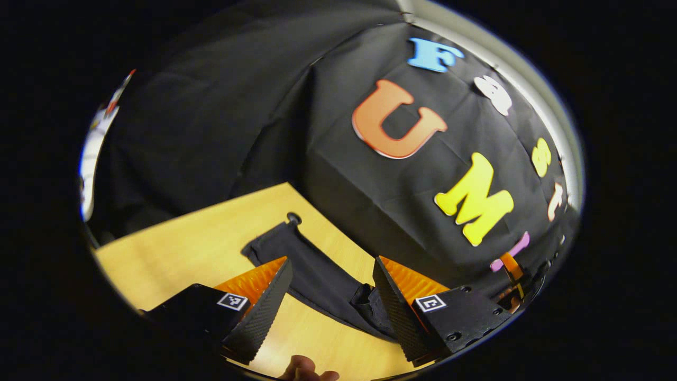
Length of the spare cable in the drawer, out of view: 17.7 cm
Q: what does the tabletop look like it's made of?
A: It looks like light-coloured wood or a wood-effect laminate.
Q: I'd like the distance from the camera to the table at (201, 238). Report lengths in inches.
A: roughly 9.2 inches
Q: How far away from the viewer does the booth wall at (222, 106) sit, in inches?
A: roughly 13.8 inches
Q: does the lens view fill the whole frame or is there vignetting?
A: There's heavy fisheye vignetting, with black around the rounded view.
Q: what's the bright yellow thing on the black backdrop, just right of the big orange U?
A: It's a yellow letter M.
Q: is pixel (462, 278) more distant from the lens than the spot at (312, 275)
A: yes
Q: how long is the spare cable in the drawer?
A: The spare cable is noted as 17.7 cm long.
Q: Are the camera and pixel (297, 254) separated by more than 31 inches?
A: no
